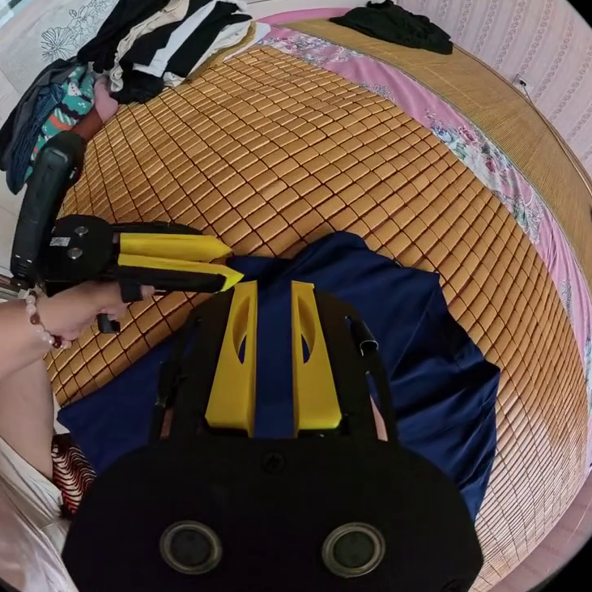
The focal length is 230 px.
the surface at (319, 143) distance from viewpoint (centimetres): 29.4
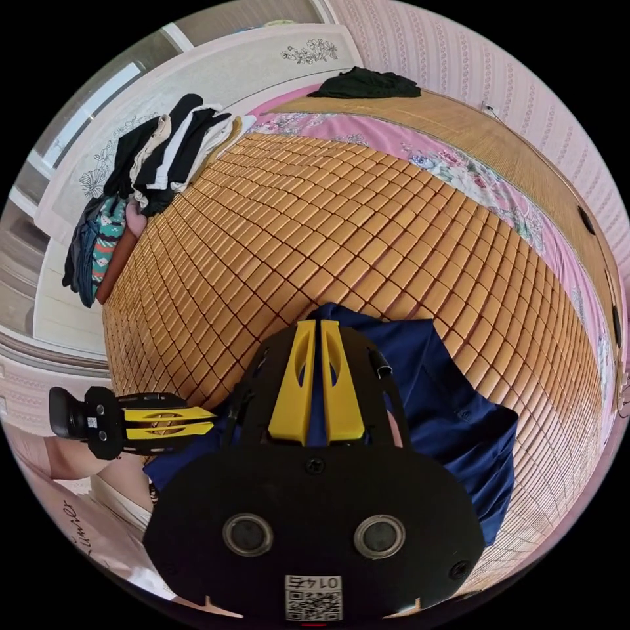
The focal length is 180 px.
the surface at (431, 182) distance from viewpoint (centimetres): 21.3
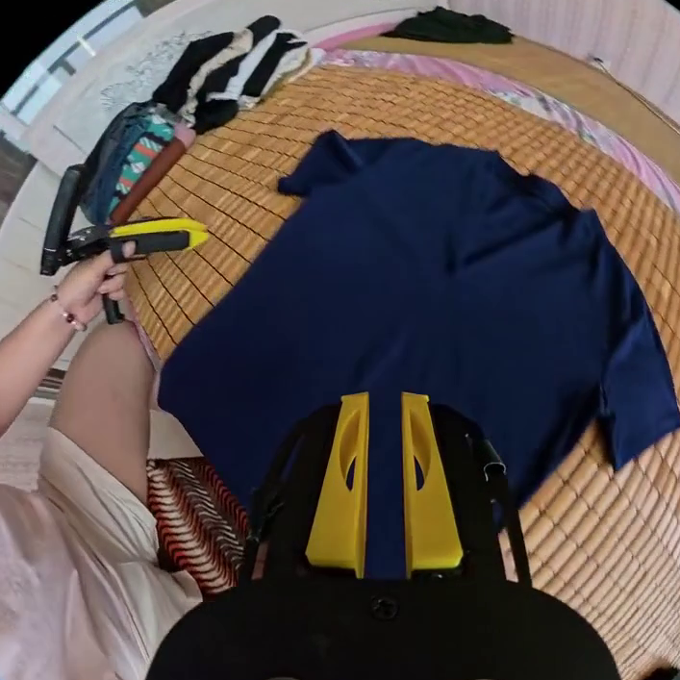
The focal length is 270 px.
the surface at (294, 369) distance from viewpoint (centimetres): 29.5
